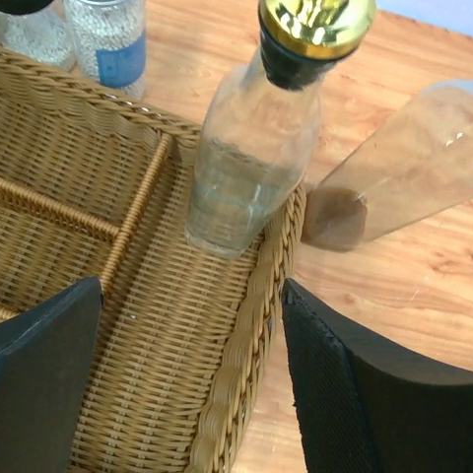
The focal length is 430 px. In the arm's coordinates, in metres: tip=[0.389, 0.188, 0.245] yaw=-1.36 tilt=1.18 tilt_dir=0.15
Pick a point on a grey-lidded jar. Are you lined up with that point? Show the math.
Grey-lidded jar: at (107, 24)
Where the gripper would land if lowered straight down: (165, 335)
Gap right in the picture ≈ -0.050 m
Gap up in the picture ≈ 0.203 m
Picture right, in the arm's axes = (cos(yaw), sin(yaw)) = (cos(-1.36), sin(-1.36)) = (0.209, -0.978)
Picture up, in the arm's axes = (-sin(yaw), cos(yaw)) = (0.978, 0.209)
Move = gap right × picture right + gap up × picture up = -0.050 × (0.209, -0.978) + 0.203 × (0.978, 0.209) = (0.188, 0.091) m
Target = tip + move = (0.389, 0.188) + (0.188, 0.091) = (0.577, 0.279) m
Distance to move = √(0.188² + 0.091²) = 0.209 m
Lined up (within 0.02 m)? 0.209 ≥ 0.02, so no
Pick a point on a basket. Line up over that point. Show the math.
Basket: at (24, 197)
Where the gripper would land if lowered straight down: (165, 335)
Gap right in the picture ≈ -0.110 m
Gap up in the picture ≈ 0.095 m
Picture right, in the arm's axes = (cos(yaw), sin(yaw)) = (cos(-1.36), sin(-1.36)) = (0.209, -0.978)
Picture up, in the arm's axes = (-sin(yaw), cos(yaw)) = (0.978, 0.209)
Move = gap right × picture right + gap up × picture up = -0.110 × (0.209, -0.978) + 0.095 × (0.978, 0.209) = (0.070, 0.127) m
Target = tip + move = (0.389, 0.188) + (0.070, 0.127) = (0.459, 0.315) m
Distance to move = √(0.070² + 0.127²) = 0.145 m
Lined up before moving (within 0.02 m)? 0.145 ≥ 0.02, so no
